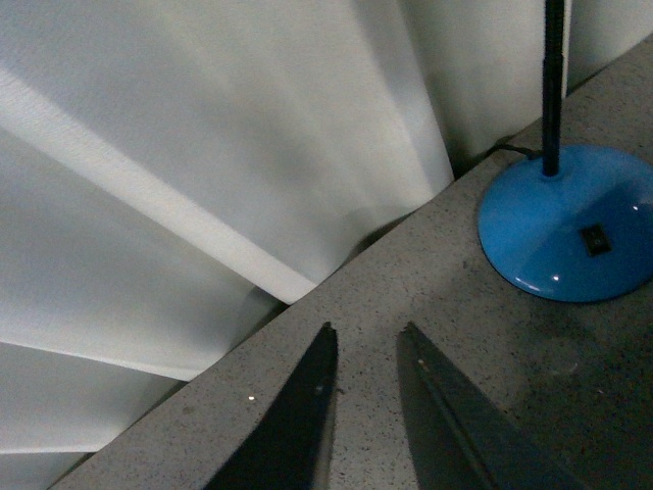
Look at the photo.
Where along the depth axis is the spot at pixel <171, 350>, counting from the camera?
That's 381 mm.
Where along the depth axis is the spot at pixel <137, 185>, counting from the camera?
That's 241 mm.
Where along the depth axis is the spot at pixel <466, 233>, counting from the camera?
That's 369 mm.
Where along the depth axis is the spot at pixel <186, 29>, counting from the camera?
That's 219 mm.
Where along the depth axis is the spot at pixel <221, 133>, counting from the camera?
That's 265 mm.
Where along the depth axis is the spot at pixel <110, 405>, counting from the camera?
That's 431 mm.
